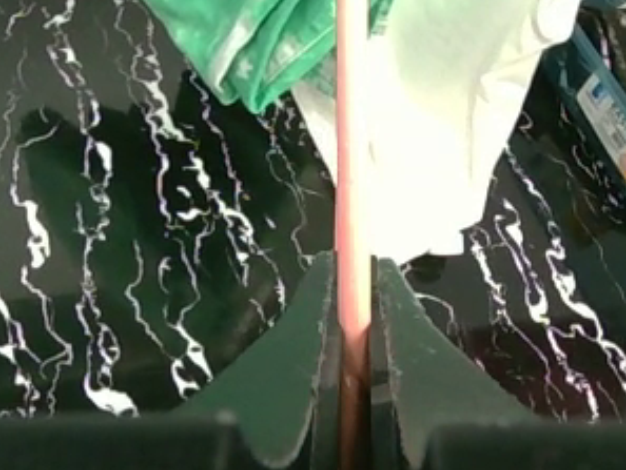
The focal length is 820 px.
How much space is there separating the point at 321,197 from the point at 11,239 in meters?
0.234

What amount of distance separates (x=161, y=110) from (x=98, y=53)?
0.073 metres

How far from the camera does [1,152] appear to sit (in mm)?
598

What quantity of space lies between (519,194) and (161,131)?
1.065 ft

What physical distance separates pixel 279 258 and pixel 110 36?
241 millimetres

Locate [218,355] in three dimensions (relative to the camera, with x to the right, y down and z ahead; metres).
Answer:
(-0.063, 0.080, 0.569)

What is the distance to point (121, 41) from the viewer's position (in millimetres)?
689

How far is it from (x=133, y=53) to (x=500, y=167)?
34.2cm

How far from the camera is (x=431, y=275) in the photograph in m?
0.662

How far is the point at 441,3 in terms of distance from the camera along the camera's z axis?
0.585m

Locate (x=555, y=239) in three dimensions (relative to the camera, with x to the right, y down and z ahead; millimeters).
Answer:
(218, 4, 728)

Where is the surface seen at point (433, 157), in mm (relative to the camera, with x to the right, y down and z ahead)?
(98, -64, 662)

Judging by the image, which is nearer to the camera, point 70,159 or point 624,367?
point 70,159

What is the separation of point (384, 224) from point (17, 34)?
32.9 centimetres

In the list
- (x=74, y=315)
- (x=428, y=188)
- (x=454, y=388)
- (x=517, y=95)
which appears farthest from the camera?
(x=428, y=188)

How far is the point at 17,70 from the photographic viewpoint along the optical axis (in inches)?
25.18

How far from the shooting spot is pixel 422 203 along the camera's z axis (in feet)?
2.174

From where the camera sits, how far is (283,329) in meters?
0.104

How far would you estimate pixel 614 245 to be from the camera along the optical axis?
0.747 meters

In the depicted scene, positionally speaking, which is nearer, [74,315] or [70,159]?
[74,315]

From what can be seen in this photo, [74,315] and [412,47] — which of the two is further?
[412,47]

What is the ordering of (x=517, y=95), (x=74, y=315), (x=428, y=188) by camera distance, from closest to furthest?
1. (x=74, y=315)
2. (x=517, y=95)
3. (x=428, y=188)

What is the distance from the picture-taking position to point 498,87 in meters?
0.595
